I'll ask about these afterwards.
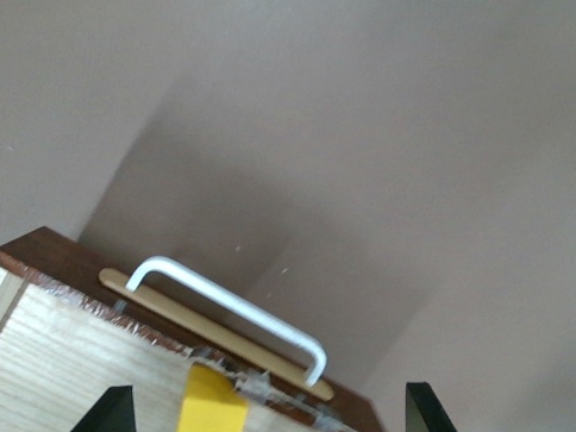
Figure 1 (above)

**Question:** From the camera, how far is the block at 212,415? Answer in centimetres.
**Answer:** 34.1

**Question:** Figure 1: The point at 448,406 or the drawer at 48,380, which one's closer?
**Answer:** drawer at 48,380

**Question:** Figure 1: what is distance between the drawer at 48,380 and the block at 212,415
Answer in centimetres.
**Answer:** 14.1

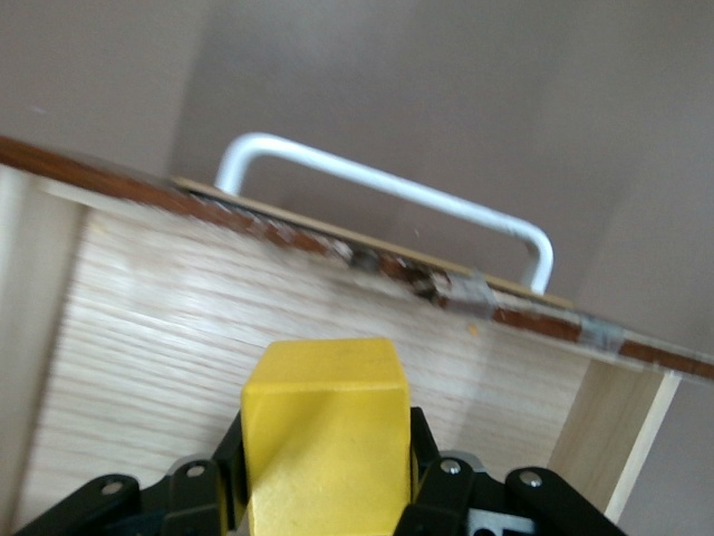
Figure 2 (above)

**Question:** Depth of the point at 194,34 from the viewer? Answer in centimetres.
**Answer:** 29.7

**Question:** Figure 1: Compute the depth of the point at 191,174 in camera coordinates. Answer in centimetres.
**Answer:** 45.3

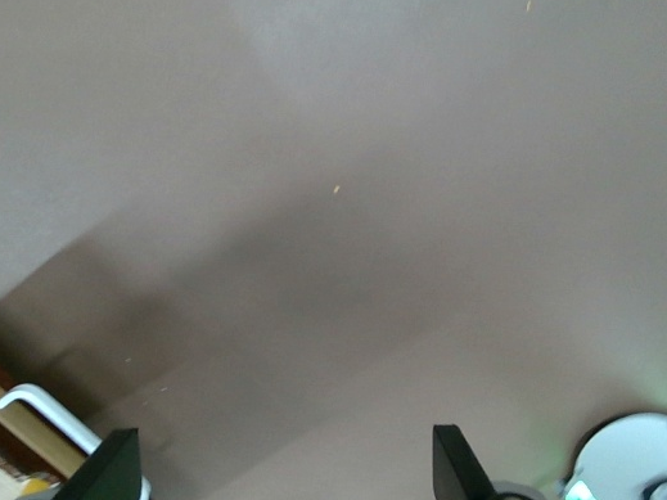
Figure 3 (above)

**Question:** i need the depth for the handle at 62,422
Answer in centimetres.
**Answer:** 43.4

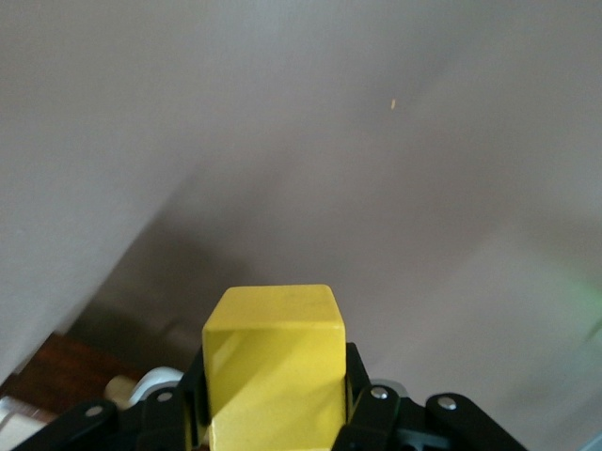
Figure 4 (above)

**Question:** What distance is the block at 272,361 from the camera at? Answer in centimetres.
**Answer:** 12.6

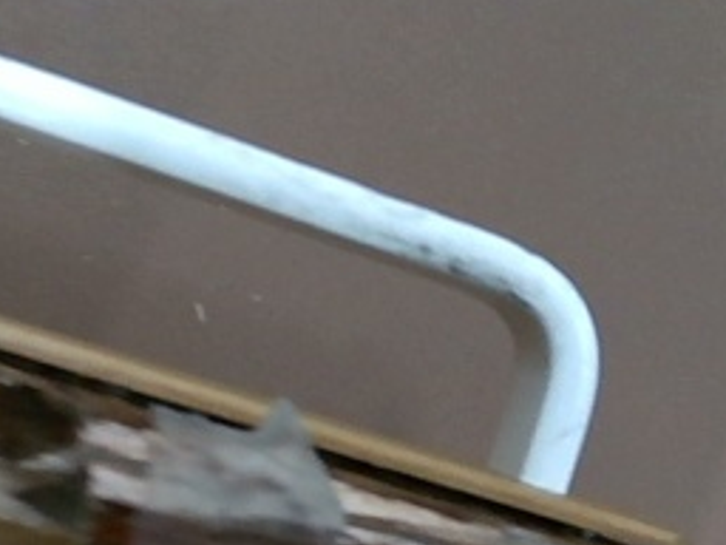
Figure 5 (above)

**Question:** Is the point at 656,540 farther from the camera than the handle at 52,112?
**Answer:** No.

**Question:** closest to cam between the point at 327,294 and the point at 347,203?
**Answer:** point at 347,203

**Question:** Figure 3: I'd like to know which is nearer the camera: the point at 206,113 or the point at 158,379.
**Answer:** point at 206,113

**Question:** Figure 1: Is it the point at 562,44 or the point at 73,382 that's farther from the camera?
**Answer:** point at 562,44

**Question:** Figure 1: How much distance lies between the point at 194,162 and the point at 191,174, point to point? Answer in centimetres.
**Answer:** 1.2

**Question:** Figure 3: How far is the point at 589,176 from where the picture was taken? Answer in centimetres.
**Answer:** 51.9

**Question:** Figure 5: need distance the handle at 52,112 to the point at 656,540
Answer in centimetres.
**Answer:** 13.0

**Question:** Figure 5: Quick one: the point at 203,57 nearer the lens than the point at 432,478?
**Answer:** No.

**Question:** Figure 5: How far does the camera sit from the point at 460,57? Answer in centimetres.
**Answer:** 28.5

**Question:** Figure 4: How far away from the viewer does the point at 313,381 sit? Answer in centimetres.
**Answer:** 12.7

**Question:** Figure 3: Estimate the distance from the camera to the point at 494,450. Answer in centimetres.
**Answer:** 64.1

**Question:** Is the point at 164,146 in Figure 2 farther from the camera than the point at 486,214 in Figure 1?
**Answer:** No.

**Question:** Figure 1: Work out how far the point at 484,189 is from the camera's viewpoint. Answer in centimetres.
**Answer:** 47.7

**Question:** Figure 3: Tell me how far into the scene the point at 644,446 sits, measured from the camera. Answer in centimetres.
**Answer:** 60.1

